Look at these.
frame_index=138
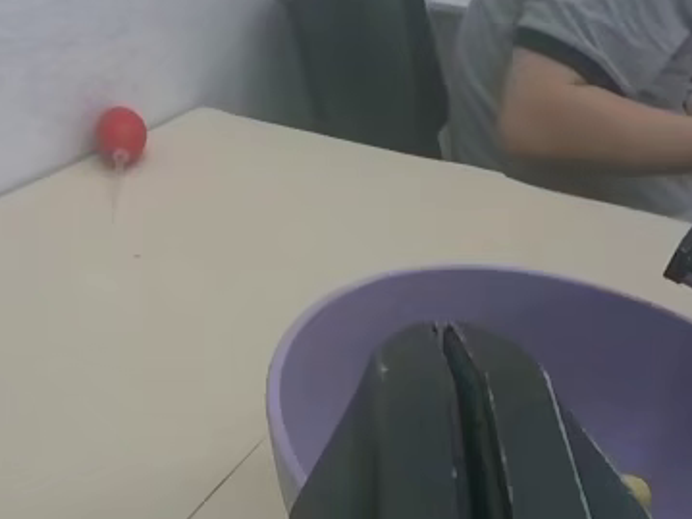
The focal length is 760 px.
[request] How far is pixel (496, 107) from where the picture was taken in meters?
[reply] About 0.959 metres.
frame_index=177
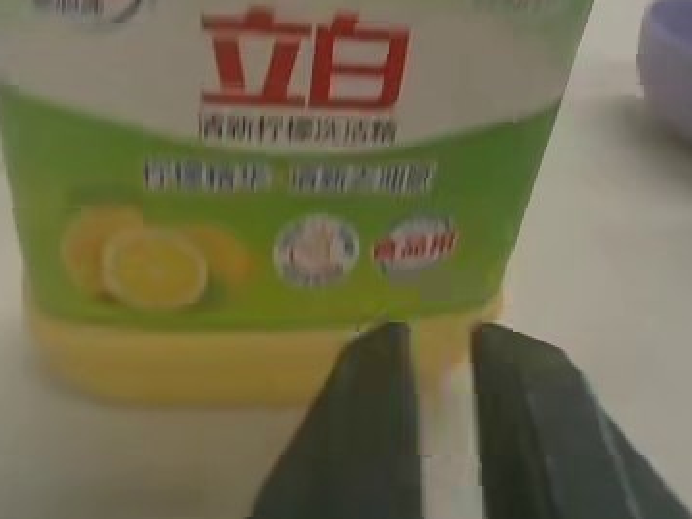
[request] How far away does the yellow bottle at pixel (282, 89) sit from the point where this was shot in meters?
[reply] About 0.156 metres.
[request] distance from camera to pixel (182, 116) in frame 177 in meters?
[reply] About 0.158 metres.
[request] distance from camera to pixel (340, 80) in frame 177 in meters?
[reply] About 0.157 metres.
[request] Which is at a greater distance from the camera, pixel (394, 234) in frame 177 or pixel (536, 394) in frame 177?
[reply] Pixel (394, 234) in frame 177.
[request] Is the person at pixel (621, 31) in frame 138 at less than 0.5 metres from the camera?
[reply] No.
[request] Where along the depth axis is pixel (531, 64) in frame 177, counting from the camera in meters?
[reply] About 0.162 metres.
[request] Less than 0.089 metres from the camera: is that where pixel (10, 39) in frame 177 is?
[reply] No.
